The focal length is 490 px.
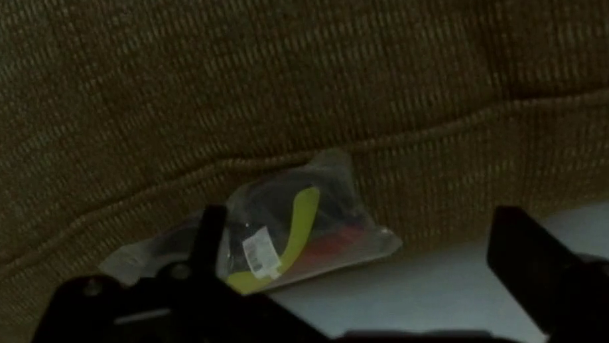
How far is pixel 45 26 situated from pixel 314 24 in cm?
12.9

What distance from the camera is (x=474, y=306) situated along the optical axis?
1.241 ft

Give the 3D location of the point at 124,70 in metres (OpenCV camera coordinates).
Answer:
(-0.087, -0.049, 0.228)

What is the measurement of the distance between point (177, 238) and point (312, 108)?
109 millimetres

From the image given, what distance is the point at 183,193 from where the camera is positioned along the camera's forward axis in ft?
0.84

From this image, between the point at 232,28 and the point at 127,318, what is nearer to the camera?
the point at 127,318

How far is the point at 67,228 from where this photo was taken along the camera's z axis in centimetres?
26.0

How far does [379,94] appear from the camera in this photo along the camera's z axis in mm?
230

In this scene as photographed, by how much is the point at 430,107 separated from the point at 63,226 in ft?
0.67

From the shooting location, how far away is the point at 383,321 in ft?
1.28

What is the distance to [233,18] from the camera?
0.713ft

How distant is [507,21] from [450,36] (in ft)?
0.08

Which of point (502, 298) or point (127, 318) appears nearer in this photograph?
point (127, 318)

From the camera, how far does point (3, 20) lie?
22.5 cm

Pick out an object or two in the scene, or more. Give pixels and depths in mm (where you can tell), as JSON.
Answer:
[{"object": "white label", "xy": [260, 252], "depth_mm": 254}, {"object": "clear plastic bag", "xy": [265, 208]}, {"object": "sunglasses", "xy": [298, 234], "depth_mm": 248}]

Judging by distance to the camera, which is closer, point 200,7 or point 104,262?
point 200,7

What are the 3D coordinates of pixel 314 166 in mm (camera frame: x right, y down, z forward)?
(4, -2, 241)

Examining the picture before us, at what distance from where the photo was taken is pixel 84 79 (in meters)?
0.23
